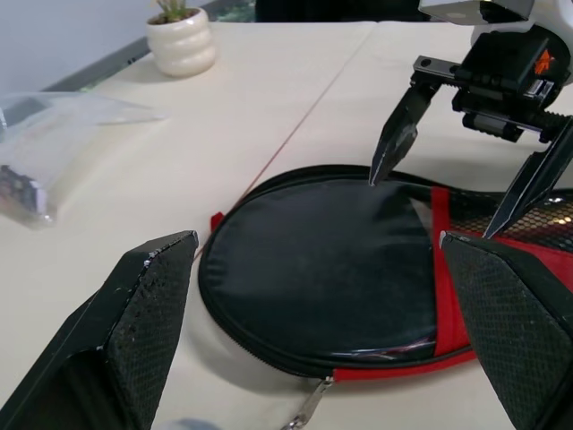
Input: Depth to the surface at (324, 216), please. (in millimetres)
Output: 262 mm
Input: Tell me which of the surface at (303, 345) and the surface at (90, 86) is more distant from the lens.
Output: the surface at (90, 86)
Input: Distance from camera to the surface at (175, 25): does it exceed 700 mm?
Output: no
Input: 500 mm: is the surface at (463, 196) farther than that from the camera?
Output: no
